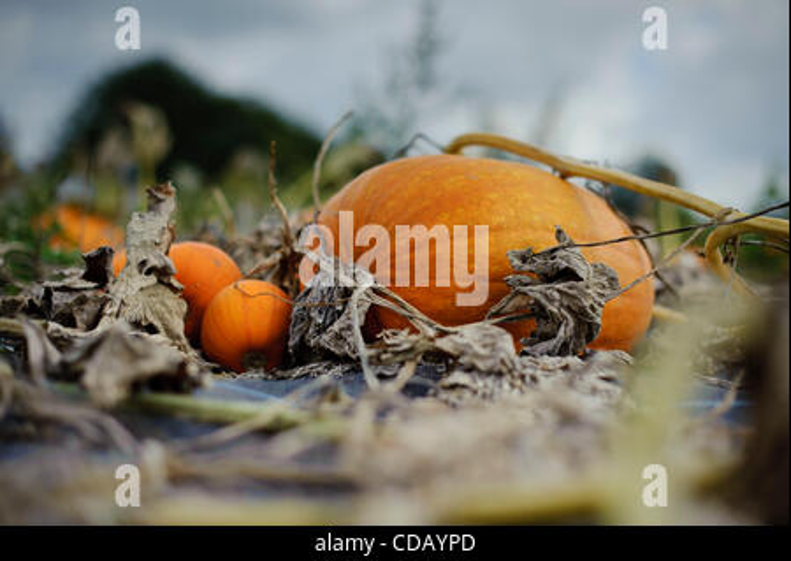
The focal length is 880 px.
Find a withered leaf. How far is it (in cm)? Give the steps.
Pixel: (111, 363)
Edges: (29, 352), (203, 373)
Span in the image = √((203 - 29)² + (373 - 352)²) = 175 px
True span ≈ 12.9 cm
Depth = focal length × true span / span in the image = 880 × 12.9 / 175 = 64.9 cm
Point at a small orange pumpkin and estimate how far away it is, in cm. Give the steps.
Pixel: (195, 276)
Edges: (122, 250), (224, 287)
Span in the image = √((224 - 122)² + (287 - 250)²) = 109 px
True span ≈ 12.6 cm
Depth = focal length × true span / span in the image = 880 × 12.6 / 109 = 101.7 cm
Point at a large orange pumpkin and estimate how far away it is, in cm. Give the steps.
Pixel: (508, 229)
Edges: (336, 194), (645, 271)
Span in the image = √((645 - 336)² + (271 - 194)²) = 318 px
True span ≈ 35.3 cm
Depth = focal length × true span / span in the image = 880 × 35.3 / 318 = 97.7 cm
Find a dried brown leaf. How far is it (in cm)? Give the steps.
Pixel: (558, 296)
Edges: (556, 229), (566, 354)
Span in the image = √((566 - 556)² + (354 - 229)²) = 125 px
True span ≈ 12.0 cm
Depth = focal length × true span / span in the image = 880 × 12.0 / 125 = 84.5 cm
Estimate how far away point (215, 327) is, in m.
0.96
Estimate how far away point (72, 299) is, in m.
0.88
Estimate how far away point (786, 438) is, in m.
0.56
